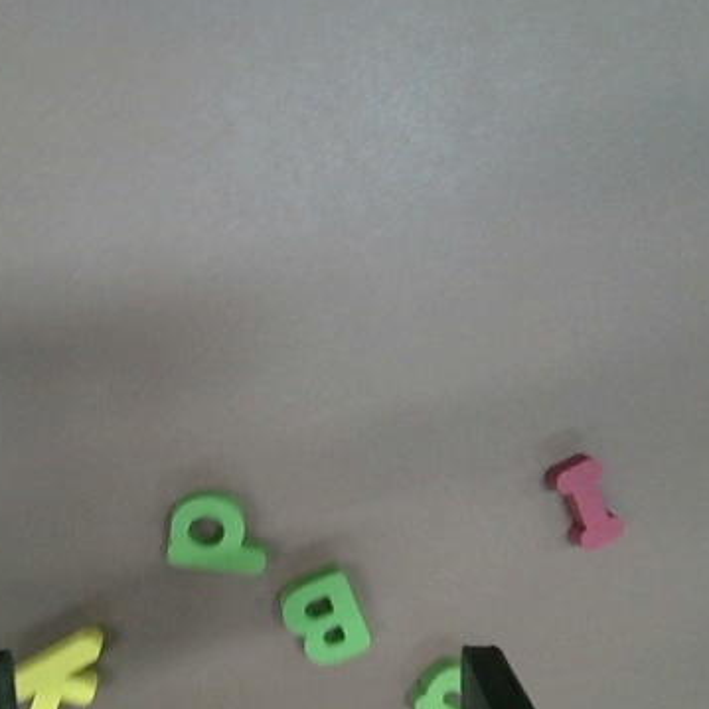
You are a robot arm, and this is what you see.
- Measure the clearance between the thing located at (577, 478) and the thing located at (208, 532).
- Approx. 99 millimeters.
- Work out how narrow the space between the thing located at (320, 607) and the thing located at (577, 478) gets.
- Approx. 76 millimeters.
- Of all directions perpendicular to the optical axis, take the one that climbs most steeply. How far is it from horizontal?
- Approx. 15 deg.
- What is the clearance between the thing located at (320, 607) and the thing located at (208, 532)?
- Approx. 13 millimeters.
